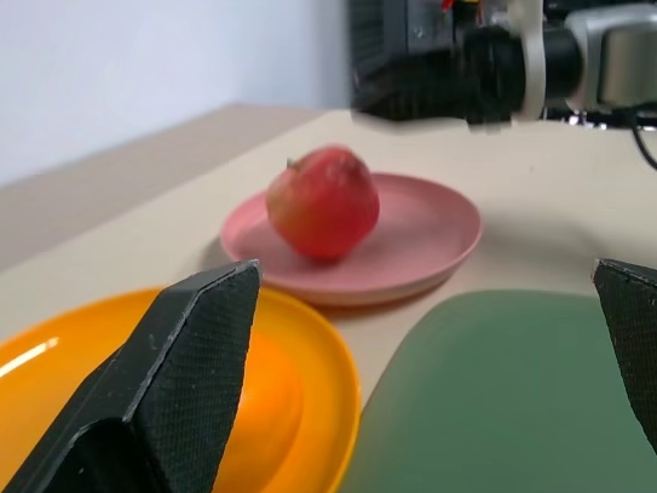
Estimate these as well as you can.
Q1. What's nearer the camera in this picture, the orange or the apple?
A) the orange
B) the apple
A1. A

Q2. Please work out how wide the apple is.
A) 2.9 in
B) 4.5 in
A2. A

